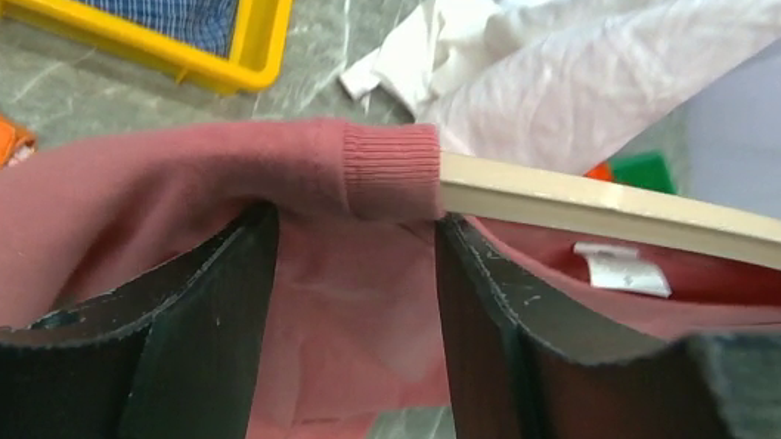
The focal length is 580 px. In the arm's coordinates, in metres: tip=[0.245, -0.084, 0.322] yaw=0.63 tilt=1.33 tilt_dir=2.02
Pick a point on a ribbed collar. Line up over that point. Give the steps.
Ribbed collar: pixel (369, 170)
Where the gripper would land: (355, 218)
Offset right in the image ≈ -0.019 m (measured in the arm's xy plane; from this camera angle, the point appears right of the landing spot)
Offset up in the image ≈ 0.000 m
Image right, in the arm's axes = (cos(yaw), sin(yaw)) = (cos(0.63), sin(0.63)) = (0.808, 0.589)
Image up, in the arm's axes = (-sin(yaw), cos(yaw)) = (-0.589, 0.808)
Move = offset right · image right + offset up · image up = -0.019 · (0.808, 0.589) + 0.000 · (-0.589, 0.808) = (-0.015, -0.011) m
Goal = tip + move = (0.245, -0.084) + (-0.015, -0.011) = (0.230, -0.095) m
Distance to move = √((-0.015)² + (-0.011)²) = 0.019 m
Lined up to begin with (within 0.02 m)? 0.019 < 0.02, so yes
